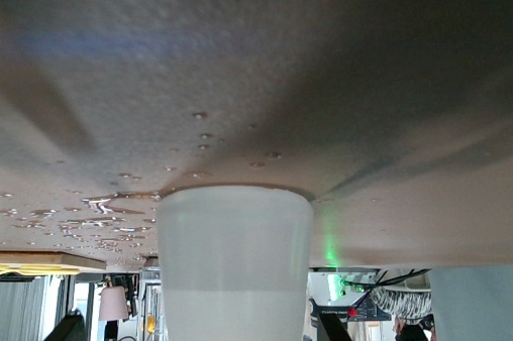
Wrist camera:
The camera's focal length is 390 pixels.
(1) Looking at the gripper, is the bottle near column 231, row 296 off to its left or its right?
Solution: right
